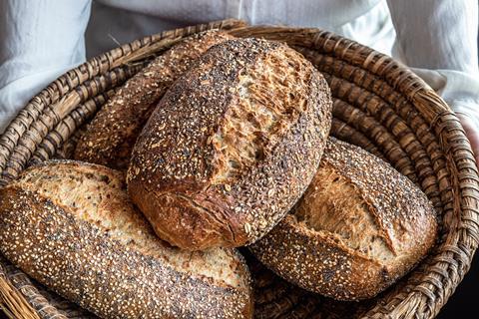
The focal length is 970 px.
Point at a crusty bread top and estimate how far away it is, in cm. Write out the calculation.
Location: (126, 224)
Opposite edges: (34, 166), (245, 288)
Span in pixels = √((245 - 34)² + (288 - 166)²) = 244 px
Real span ≈ 26.0 cm
Depth = focal length · real span / span in pixels = 970 · 26.0 / 244 = 103.4 cm
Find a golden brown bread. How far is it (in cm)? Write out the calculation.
Location: (231, 145)
Opposite edges: (161, 236), (300, 55)
Span in pixels = √((300 - 161)² + (236 - 55)²) = 228 px
Real span ≈ 24.0 cm
Depth = focal length · real span / span in pixels = 970 · 24.0 / 228 = 102.1 cm
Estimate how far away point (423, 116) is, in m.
1.149
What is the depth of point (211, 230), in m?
0.998
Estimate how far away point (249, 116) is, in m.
1.030
